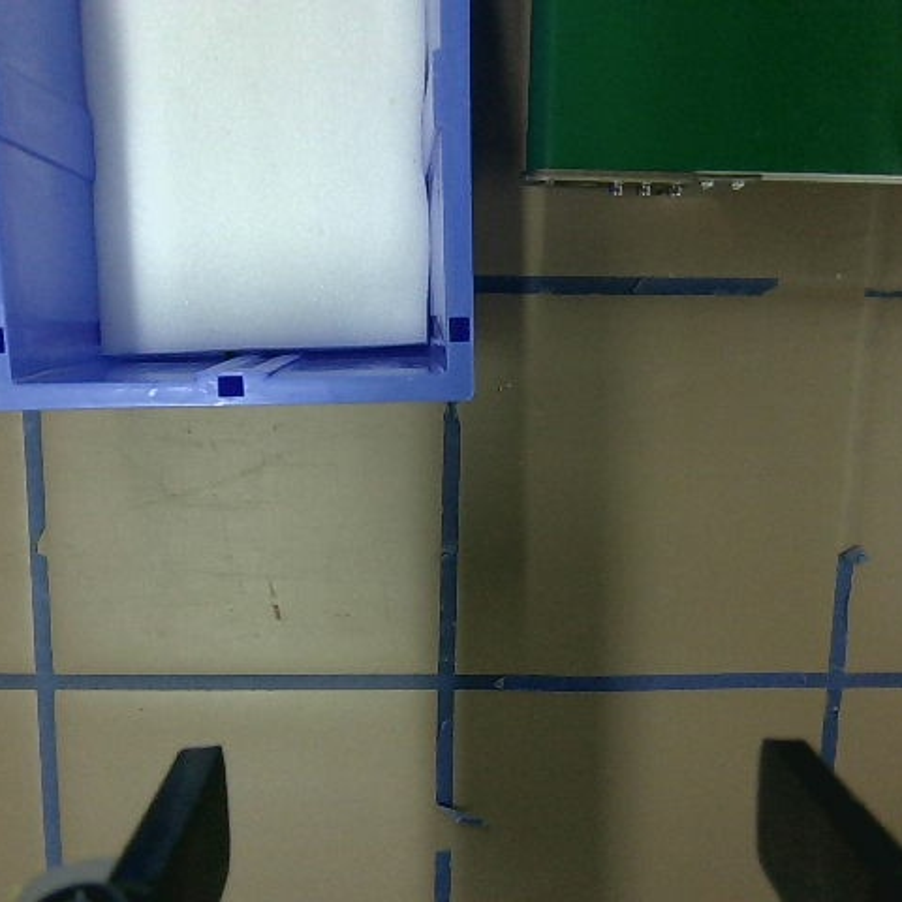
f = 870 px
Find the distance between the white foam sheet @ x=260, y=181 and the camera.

Roughly 44.6 cm.

